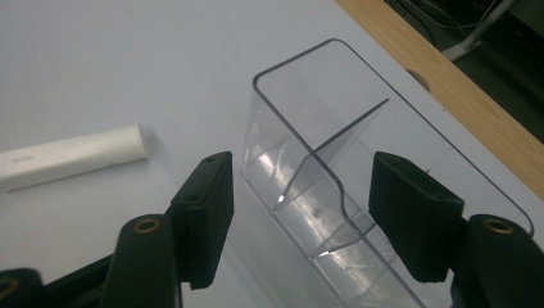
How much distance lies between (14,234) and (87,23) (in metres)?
0.19

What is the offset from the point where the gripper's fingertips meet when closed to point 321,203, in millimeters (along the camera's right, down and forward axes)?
(15, 17, 21)

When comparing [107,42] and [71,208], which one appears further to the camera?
[107,42]

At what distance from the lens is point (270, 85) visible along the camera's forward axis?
0.451 ft

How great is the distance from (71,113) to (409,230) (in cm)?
23.7

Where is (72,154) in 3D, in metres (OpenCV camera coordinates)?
(-0.126, 0.000, 0.175)

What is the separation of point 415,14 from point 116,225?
1.86 meters

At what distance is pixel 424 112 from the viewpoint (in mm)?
278

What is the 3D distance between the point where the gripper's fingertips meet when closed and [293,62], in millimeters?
56

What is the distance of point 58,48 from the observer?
0.765ft

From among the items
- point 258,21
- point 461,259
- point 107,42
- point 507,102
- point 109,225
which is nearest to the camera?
point 461,259

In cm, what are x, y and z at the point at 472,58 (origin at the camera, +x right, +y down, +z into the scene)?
(107.5, -51.2, 148.2)

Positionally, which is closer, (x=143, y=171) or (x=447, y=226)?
(x=447, y=226)

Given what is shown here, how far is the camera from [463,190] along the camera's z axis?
142mm

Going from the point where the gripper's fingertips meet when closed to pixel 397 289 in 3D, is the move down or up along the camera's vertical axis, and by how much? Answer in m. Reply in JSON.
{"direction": "down", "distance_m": 0.054}

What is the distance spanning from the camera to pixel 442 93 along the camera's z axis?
31.7 cm

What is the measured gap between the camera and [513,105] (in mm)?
1366

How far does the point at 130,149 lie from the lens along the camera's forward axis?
0.19 m

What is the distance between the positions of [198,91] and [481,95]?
1.075 ft

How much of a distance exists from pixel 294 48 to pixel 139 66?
5.83 inches

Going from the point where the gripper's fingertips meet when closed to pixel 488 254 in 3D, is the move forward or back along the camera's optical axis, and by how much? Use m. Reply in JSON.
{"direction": "back", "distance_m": 0.051}

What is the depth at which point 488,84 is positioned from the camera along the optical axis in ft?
4.62

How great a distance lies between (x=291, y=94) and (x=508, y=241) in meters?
0.12

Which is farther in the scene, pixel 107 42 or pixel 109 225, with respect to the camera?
pixel 107 42

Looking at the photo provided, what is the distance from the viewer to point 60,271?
0.16 meters

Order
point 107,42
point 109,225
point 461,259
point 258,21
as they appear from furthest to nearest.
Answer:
point 258,21 → point 107,42 → point 109,225 → point 461,259

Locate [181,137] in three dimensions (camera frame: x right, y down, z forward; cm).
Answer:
(-7.1, -1.2, 21.7)
